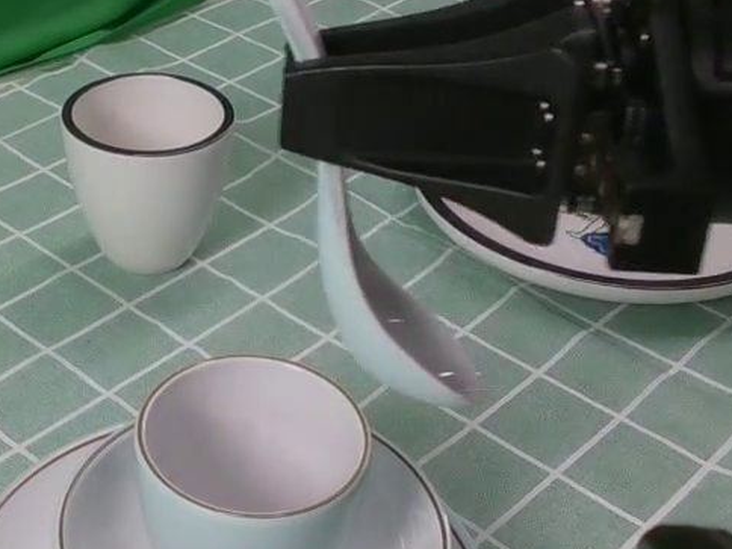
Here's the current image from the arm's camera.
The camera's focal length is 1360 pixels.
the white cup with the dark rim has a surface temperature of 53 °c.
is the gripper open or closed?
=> closed on a spoon
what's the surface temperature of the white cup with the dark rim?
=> 53 °c
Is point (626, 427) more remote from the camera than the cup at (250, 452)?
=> yes
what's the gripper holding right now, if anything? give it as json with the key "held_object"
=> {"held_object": "white spoon"}
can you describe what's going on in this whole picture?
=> a black gripper is holding a white spoon over a table covered with a green cloth with a white grid pattern. there's a white cup with a dark rim at the upper left, and a pale blue cup sitting on stacked plates at the bottom. part of a white dish with a dark rim and some blue decoration shows behind the gripper.
